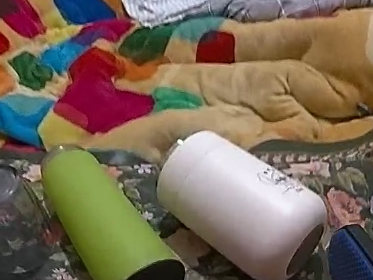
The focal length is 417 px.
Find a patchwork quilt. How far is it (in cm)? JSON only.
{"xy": [164, 78], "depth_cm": 76.4}
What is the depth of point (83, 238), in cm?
31.8
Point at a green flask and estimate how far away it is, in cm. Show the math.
Pixel: (110, 233)
Endpoints: (75, 252), (137, 208)
Apparent size = sqrt((137 - 75)^2 + (252 - 208)^2) = 76 px
Actual size: about 6.1 cm
Distance = focal length * actual size / apparent size = 417 * 6.1 / 76 = 33.5 cm
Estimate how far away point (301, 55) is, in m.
0.700
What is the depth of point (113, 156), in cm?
56.2
